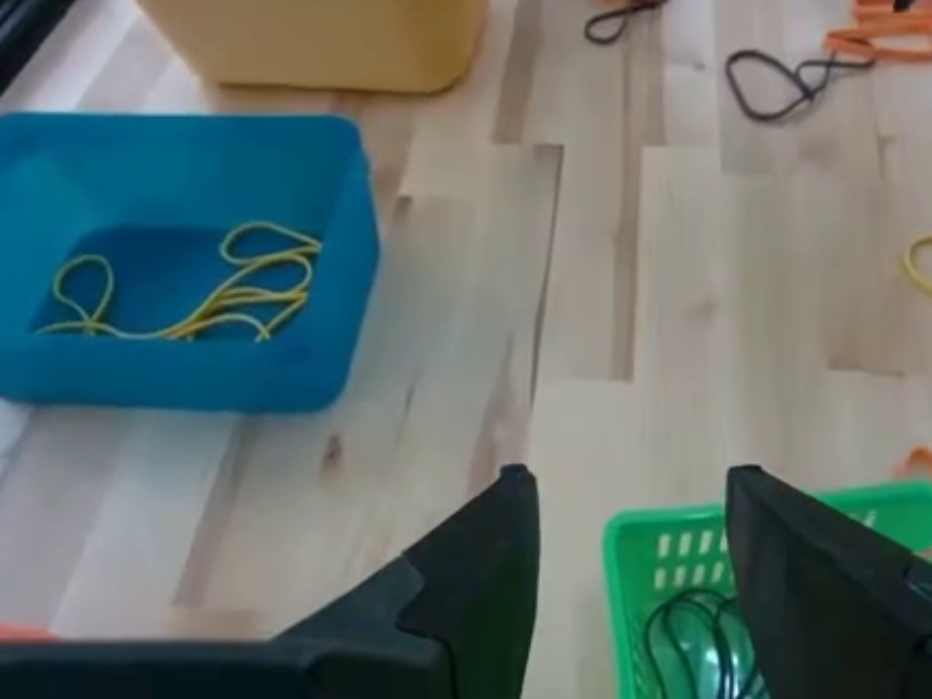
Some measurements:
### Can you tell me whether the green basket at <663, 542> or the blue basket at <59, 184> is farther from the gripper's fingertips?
the blue basket

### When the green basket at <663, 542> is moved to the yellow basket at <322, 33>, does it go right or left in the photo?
left

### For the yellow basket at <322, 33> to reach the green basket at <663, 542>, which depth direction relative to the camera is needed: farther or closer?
closer

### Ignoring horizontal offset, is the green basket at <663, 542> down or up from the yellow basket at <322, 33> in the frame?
down

